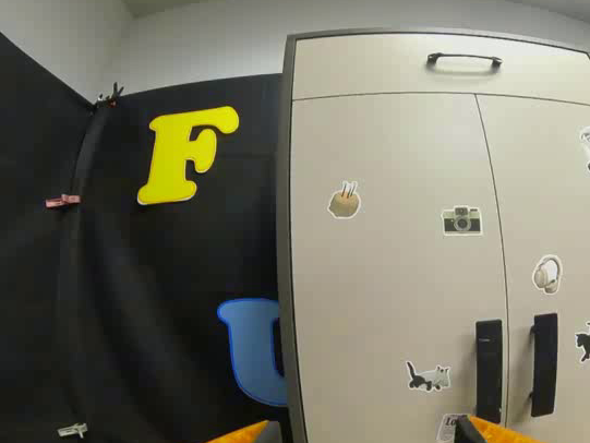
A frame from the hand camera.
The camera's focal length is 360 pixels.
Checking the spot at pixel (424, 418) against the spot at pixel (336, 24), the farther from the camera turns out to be the spot at pixel (336, 24).
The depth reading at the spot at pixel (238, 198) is 85.1 cm.
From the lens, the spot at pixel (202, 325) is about 78.8 cm away.
